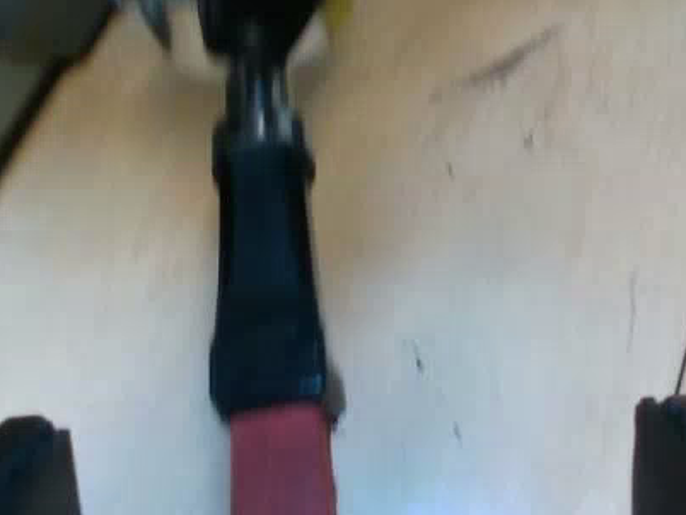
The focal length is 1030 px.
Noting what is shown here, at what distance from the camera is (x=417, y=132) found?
1.302 feet

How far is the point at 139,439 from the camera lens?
34.1 centimetres

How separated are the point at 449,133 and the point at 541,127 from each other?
0.114 ft

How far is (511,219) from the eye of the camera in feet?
1.23

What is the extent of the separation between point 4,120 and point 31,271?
0.06 meters

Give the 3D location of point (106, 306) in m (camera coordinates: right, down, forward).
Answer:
(-0.084, 0.017, 0.366)

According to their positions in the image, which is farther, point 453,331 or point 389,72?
point 389,72

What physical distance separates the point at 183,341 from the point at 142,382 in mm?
20

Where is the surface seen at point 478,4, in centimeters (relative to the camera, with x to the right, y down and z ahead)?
(5.6, -10.4, 42.7)

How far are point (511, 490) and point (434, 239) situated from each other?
0.09 metres

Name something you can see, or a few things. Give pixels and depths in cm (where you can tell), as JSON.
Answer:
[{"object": "handle", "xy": [265, 248]}, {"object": "holder", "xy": [265, 282]}, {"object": "table", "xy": [533, 161], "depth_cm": 38.7}]

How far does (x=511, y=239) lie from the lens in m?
0.37

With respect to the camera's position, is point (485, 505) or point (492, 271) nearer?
point (485, 505)

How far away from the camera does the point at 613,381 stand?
0.34 meters

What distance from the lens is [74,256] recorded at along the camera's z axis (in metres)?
0.38

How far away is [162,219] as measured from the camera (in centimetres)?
38.3

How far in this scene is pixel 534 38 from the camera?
41.6 centimetres
